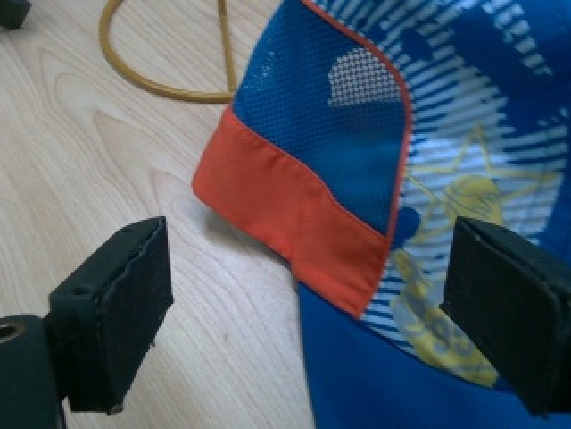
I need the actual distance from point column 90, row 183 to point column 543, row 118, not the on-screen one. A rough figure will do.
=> Approx. 0.18 m
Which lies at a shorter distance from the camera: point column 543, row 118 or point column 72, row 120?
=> Point column 543, row 118
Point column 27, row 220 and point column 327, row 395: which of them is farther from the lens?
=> Point column 27, row 220
